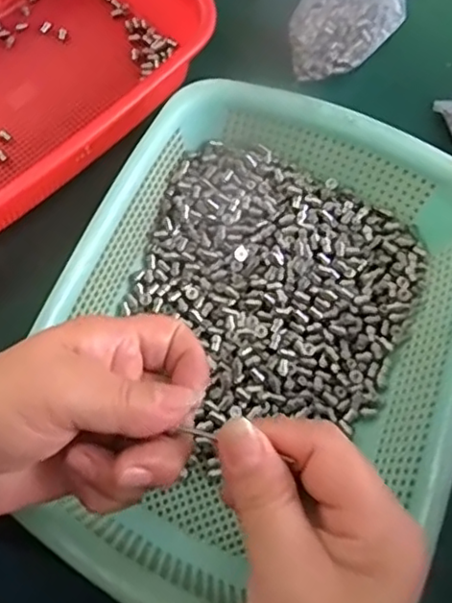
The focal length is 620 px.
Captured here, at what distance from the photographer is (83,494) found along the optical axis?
11.38 inches

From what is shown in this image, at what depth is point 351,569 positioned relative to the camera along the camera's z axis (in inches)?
9.89

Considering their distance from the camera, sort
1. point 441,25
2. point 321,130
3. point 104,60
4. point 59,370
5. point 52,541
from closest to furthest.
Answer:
1. point 59,370
2. point 52,541
3. point 321,130
4. point 104,60
5. point 441,25

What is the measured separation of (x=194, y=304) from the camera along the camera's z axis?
43.0 cm

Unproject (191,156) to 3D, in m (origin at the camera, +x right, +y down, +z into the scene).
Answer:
(-0.025, -0.105, 0.442)

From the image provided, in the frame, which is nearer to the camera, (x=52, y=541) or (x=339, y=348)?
(x=52, y=541)

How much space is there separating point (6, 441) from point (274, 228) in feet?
0.793

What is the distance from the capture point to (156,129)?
40.4cm

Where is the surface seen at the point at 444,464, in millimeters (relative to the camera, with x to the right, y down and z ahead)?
(105, 75, 352)

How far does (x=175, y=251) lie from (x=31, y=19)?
0.256 meters

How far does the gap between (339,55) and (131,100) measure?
193 millimetres

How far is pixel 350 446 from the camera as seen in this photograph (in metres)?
0.263

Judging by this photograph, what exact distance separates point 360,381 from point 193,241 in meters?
0.138

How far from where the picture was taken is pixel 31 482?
28.7 cm

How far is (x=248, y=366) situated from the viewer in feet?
1.369

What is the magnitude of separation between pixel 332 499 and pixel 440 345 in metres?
0.166

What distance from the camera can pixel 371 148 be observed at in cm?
42.0

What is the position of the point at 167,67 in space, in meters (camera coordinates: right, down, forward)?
(-0.041, -0.165, 0.418)

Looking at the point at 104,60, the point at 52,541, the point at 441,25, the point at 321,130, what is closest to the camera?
the point at 52,541

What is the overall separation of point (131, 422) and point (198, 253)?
0.191m

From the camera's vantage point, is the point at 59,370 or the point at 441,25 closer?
the point at 59,370

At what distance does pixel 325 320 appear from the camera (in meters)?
0.427
